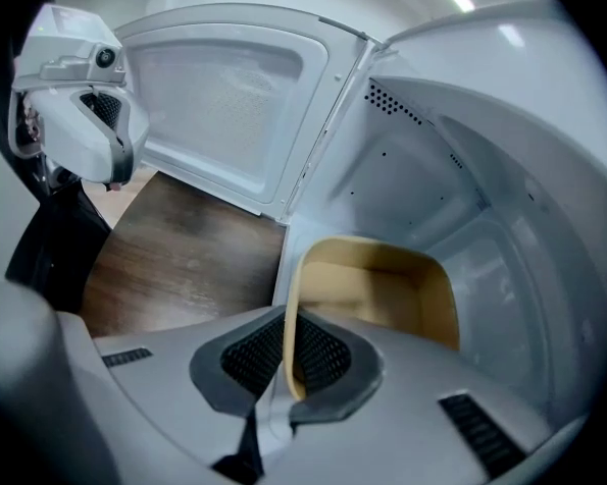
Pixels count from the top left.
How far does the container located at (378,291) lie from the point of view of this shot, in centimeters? Roughly 14.8 centimeters.
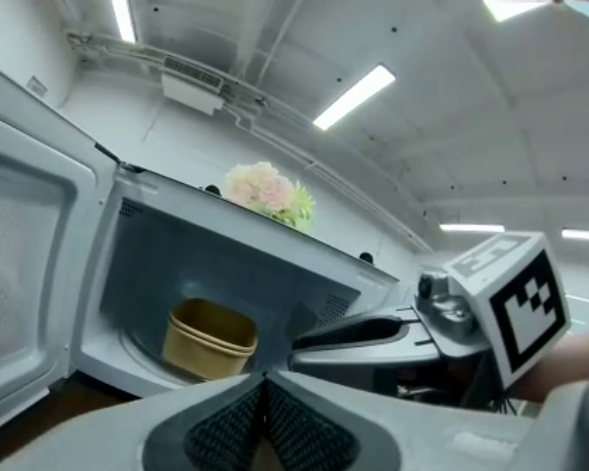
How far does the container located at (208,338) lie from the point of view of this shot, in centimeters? Roughly 19.7 centimeters.
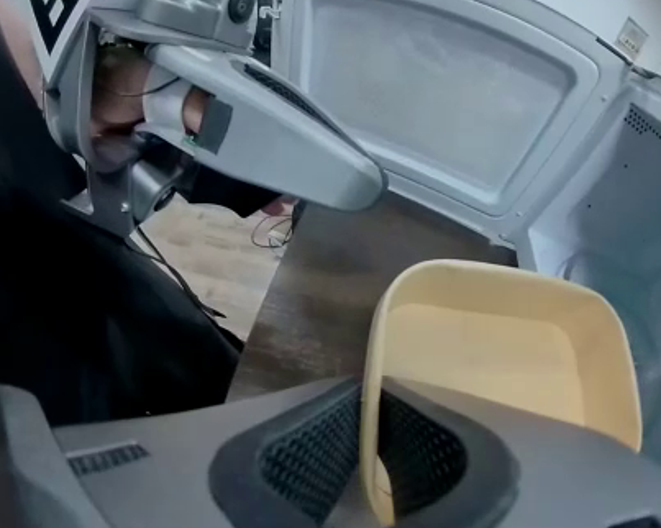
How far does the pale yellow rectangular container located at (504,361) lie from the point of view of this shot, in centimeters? Roughly 12.3 centimeters.
